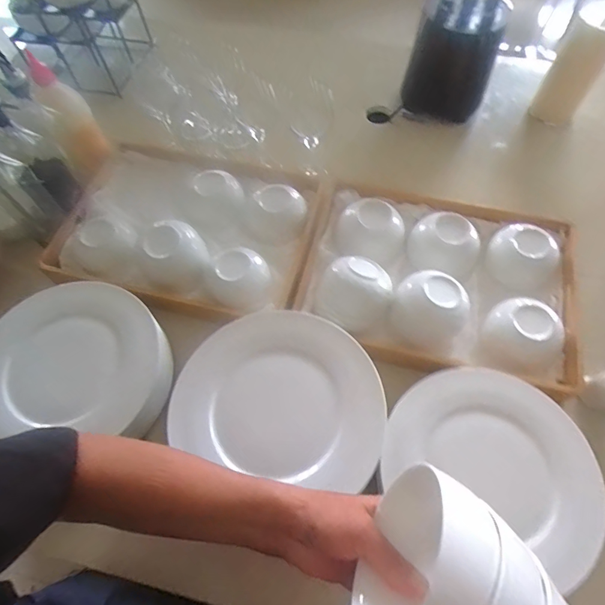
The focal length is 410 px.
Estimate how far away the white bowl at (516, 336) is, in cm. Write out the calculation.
Endpoints: (479, 336), (565, 336)
Real size ≈ 12.4 cm
Apparent size = 565 − 479 = 86 px
Depth = focal length × real size ÷ apparent size = 410 × 12.4 ÷ 86 = 59.1 cm
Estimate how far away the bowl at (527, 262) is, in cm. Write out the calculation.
Endpoints: (485, 258), (560, 258)
Real size ≈ 12.1 cm
Apparent size = 560 − 485 = 75 px
Depth = focal length × real size ÷ apparent size = 410 × 12.1 ÷ 75 = 66.1 cm
